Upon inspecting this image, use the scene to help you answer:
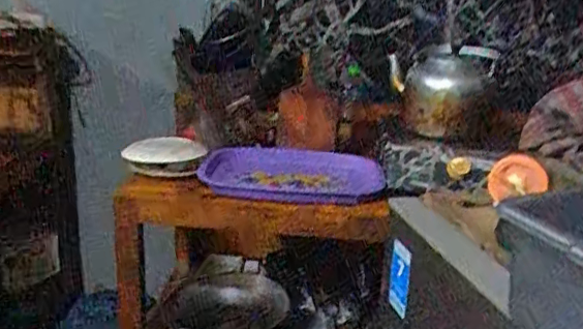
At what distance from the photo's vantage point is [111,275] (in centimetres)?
140.9

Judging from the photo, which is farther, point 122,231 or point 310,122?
point 310,122

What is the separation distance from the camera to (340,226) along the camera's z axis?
1334mm

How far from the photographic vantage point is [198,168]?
132.8 cm

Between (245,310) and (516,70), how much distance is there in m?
0.943

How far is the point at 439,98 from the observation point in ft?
4.465

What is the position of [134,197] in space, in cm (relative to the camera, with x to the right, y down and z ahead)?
(-34.8, 7.2, 127.8)

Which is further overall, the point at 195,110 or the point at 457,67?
the point at 195,110

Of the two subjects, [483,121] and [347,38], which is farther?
[347,38]

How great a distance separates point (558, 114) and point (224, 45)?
0.753 m

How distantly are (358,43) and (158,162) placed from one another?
643 millimetres

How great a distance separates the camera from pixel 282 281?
1.484m

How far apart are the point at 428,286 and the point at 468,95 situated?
1.886ft

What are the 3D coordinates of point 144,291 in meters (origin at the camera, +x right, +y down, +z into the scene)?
(-0.395, 0.340, 1.542)

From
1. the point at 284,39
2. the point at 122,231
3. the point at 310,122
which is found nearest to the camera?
the point at 122,231

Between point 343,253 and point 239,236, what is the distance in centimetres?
25.9

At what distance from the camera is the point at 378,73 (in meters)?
1.651

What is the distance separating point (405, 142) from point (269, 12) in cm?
47.1

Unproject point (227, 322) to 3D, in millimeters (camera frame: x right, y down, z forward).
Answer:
(-169, 419, 1528)

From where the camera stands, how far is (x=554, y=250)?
79.0 centimetres

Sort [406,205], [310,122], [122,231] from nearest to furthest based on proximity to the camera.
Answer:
1. [406,205]
2. [122,231]
3. [310,122]

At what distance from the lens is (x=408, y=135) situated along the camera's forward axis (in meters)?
1.364

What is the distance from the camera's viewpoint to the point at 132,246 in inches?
54.78
